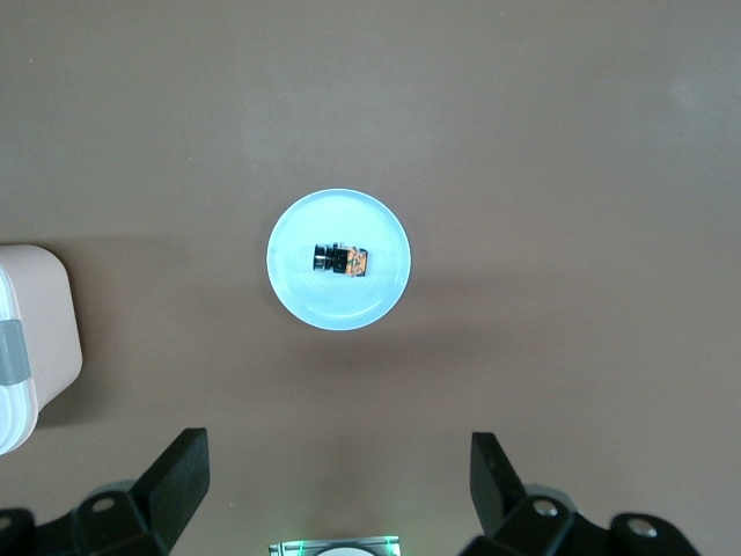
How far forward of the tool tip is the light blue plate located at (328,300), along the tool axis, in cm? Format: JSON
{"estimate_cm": 43.9}
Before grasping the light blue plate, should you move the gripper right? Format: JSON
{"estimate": false}
